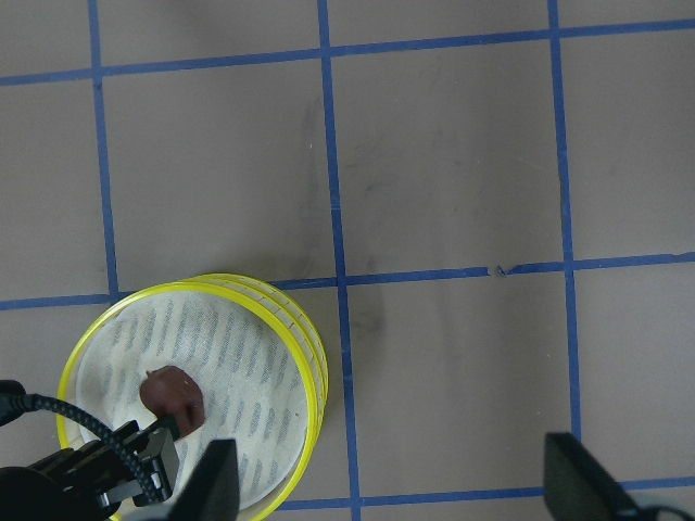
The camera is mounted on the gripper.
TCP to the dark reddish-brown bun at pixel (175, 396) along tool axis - 25.3 cm
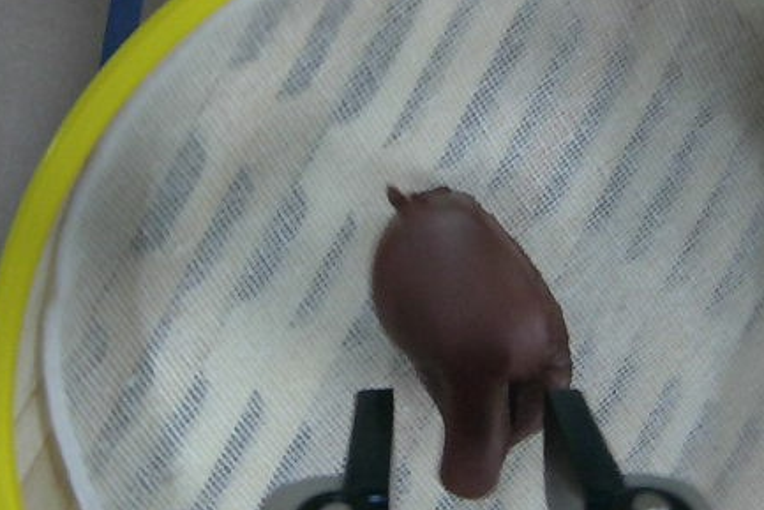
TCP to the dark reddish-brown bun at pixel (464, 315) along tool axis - 1.1 cm
